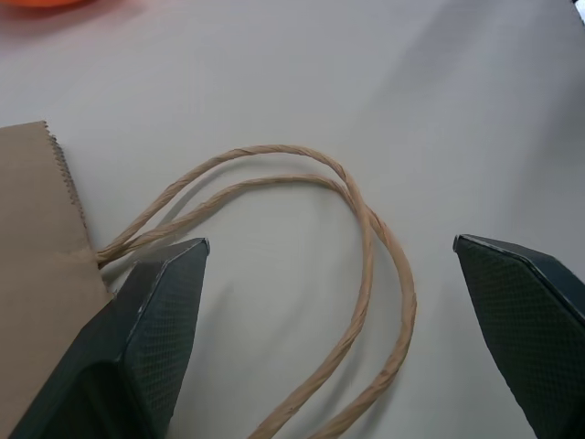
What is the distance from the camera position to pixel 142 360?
61 millimetres

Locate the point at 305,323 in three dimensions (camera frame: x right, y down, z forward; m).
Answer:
(0.005, 0.032, 0.115)

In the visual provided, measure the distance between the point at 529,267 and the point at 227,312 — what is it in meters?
0.084

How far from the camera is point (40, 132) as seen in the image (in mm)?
135

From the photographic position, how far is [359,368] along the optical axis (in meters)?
0.106

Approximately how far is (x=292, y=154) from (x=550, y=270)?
104mm

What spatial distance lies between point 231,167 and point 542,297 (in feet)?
0.375

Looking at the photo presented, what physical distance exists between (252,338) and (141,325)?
2.18 inches

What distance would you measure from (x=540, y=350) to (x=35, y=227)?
14.0 cm

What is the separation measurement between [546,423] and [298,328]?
66 mm

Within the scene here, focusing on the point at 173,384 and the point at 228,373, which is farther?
the point at 228,373

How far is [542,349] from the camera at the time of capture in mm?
68

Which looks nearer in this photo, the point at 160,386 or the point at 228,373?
the point at 160,386

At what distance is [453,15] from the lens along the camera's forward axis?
0.728 feet

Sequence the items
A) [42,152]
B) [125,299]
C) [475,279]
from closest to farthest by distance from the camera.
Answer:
[125,299] < [475,279] < [42,152]

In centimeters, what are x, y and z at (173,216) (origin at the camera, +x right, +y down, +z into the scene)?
(-4.4, -0.3, 13.7)

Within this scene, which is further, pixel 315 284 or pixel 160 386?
pixel 315 284

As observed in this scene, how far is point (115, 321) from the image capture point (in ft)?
0.200

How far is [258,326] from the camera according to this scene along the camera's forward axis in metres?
0.114

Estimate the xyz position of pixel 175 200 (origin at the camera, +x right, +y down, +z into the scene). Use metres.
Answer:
(-0.044, -0.009, 0.139)

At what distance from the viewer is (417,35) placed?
0.211 metres

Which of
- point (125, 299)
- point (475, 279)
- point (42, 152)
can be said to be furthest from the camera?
point (42, 152)

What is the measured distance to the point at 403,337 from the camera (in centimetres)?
10.4
